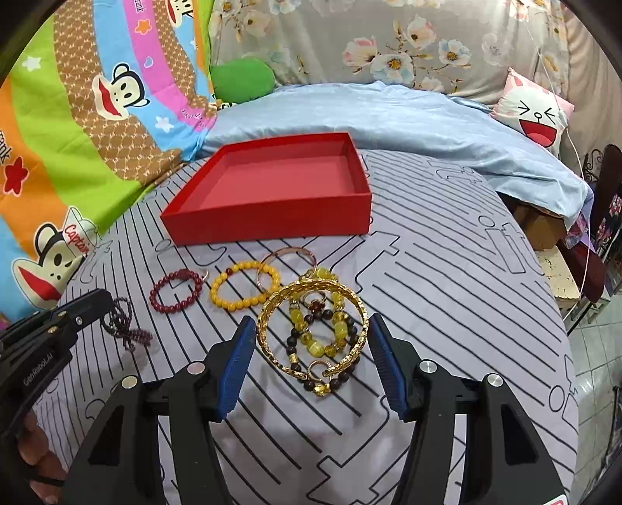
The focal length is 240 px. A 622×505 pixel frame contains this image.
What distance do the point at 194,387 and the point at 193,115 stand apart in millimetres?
795

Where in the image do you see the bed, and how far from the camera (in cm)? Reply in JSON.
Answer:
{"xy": [447, 279], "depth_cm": 20.5}

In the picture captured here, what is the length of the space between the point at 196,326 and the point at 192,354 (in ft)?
0.092

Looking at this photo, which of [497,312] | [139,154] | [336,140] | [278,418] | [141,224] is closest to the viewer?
[278,418]

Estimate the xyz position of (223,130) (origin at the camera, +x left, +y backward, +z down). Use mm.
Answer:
(239, -549, -353)

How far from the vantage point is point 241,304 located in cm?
20.7

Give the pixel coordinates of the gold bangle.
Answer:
[313,328]

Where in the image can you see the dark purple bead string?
(126, 328)

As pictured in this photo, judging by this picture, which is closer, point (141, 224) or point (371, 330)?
point (371, 330)

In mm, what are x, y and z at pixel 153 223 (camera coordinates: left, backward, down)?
(260, -328, -62)

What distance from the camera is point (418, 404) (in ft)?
0.197

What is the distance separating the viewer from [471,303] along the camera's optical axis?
0.184m

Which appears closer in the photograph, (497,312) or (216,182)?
(497,312)

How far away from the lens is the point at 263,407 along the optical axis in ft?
0.480

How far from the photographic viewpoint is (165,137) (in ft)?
1.598

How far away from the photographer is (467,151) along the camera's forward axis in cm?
42.6

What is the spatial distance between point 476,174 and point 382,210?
271 millimetres

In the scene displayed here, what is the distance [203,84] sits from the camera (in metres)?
0.682

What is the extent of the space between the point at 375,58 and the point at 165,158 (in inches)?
42.43

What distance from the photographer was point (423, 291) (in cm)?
20.0
